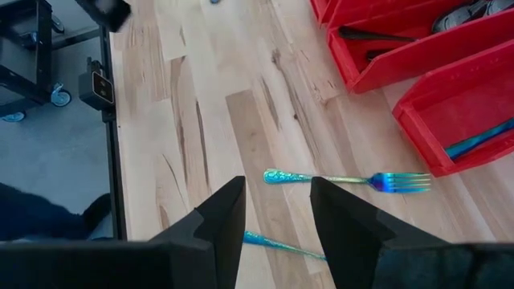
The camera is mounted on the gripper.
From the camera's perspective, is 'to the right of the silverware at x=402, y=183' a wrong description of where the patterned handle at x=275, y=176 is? yes
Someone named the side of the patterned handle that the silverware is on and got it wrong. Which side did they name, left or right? left
